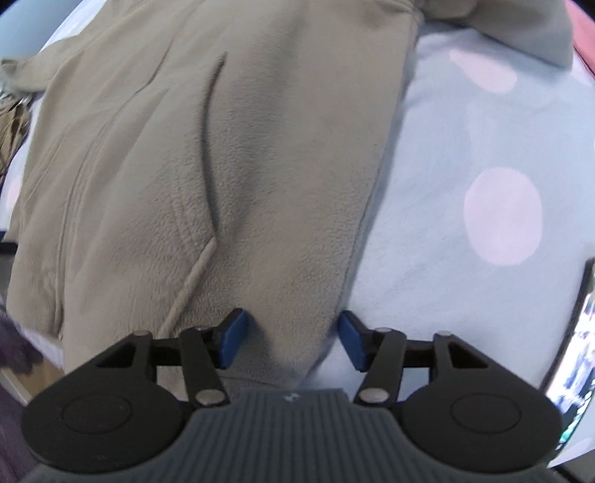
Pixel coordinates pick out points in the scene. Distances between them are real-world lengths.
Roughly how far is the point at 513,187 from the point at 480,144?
37 mm

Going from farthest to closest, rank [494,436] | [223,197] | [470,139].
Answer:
[470,139] > [223,197] > [494,436]

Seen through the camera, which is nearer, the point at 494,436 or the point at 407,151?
the point at 494,436

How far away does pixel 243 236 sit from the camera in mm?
135

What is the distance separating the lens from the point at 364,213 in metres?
0.135

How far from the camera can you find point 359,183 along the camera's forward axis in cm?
13.2

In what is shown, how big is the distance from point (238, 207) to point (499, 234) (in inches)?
6.20

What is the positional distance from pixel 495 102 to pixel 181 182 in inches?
8.99

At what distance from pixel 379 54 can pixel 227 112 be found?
0.102 m

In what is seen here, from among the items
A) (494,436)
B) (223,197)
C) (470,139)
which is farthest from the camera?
(470,139)

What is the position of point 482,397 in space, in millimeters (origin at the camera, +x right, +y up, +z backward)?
(43, -34, -48)

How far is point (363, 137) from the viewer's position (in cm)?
13.4

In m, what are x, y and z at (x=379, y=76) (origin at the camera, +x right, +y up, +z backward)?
(0.049, 0.103, -0.136)

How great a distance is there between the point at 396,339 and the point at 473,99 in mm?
191

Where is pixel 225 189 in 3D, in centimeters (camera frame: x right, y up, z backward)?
(-3.4, 3.1, -13.3)

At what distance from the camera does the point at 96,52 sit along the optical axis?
0.250 m

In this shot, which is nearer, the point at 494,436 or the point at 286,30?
the point at 494,436

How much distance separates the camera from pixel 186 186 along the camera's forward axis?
129 mm

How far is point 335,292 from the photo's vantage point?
0.128 metres

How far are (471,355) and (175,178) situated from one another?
5.78 inches

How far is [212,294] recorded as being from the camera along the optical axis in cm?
13.1

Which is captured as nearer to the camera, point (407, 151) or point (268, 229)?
point (268, 229)

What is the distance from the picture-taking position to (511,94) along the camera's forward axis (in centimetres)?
14.9
